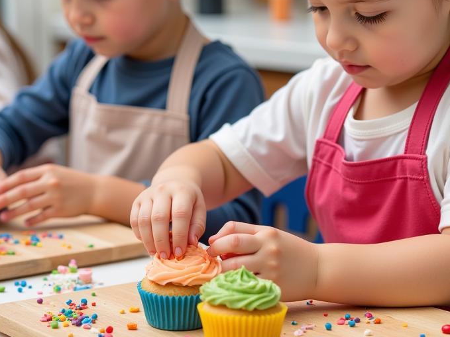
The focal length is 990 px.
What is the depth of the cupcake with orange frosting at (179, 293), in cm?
93.4
